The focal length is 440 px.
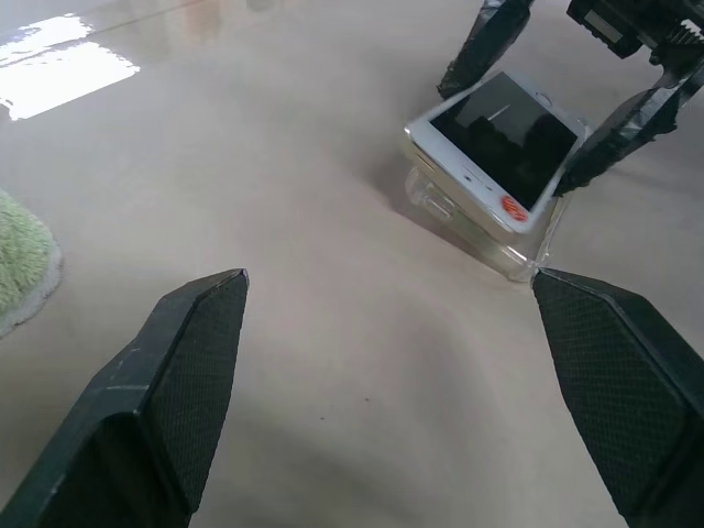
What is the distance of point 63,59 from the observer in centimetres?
18.5

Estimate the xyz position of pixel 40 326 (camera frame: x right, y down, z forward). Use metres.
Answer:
(-0.082, 0.016, 0.113)

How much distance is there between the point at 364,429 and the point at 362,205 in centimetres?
9.0

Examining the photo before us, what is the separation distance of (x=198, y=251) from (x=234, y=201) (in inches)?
1.05

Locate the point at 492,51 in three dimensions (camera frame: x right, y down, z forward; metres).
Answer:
(0.061, -0.094, 0.187)

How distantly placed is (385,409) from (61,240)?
10.7 centimetres

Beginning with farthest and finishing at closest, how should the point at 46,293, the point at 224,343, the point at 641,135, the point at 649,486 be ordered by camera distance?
1. the point at 641,135
2. the point at 46,293
3. the point at 224,343
4. the point at 649,486

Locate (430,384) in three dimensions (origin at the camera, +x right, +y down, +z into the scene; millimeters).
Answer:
(23, 36, 130)

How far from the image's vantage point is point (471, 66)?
18.9cm

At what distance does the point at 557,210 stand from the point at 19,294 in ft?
0.68

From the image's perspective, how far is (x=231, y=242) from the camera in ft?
0.48

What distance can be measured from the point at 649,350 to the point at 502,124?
0.15m

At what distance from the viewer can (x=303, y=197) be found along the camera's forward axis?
16.8 cm

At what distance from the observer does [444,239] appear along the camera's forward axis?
174mm

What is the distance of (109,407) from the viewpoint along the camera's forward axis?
55mm

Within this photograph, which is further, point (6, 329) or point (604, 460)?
point (6, 329)

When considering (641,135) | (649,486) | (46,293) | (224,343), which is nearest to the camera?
(649,486)

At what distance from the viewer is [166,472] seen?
6.1 cm

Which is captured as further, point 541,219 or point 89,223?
point 541,219

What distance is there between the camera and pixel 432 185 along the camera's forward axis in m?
0.17

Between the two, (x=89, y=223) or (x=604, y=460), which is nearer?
(x=604, y=460)

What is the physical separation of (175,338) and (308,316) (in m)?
0.07

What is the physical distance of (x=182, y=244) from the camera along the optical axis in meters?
0.14
